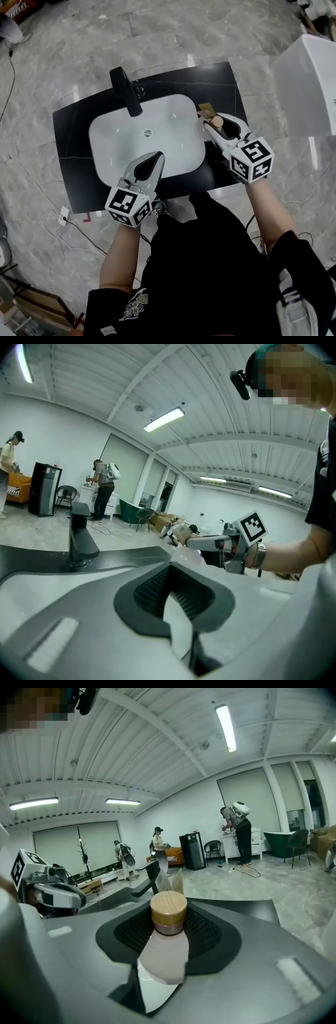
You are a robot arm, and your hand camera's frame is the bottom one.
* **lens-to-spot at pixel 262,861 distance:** 1.79 m
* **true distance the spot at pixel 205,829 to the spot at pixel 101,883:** 3.68 m
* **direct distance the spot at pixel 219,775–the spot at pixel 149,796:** 2.43 m
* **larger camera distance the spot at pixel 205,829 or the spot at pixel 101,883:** the spot at pixel 205,829
